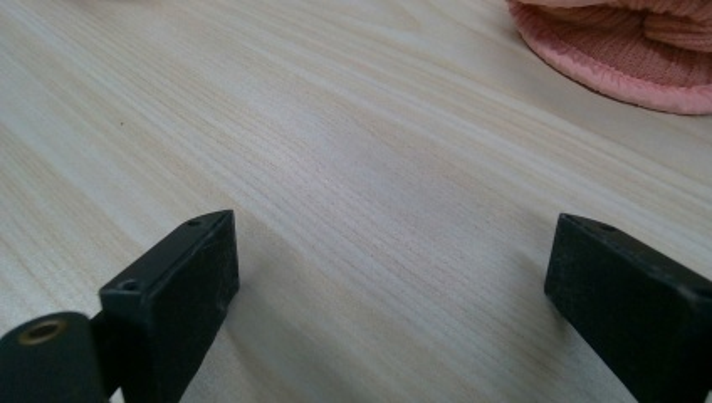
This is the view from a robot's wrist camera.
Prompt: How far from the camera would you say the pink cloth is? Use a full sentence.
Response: The distance between the camera and the pink cloth comes out to 12.6 centimetres.

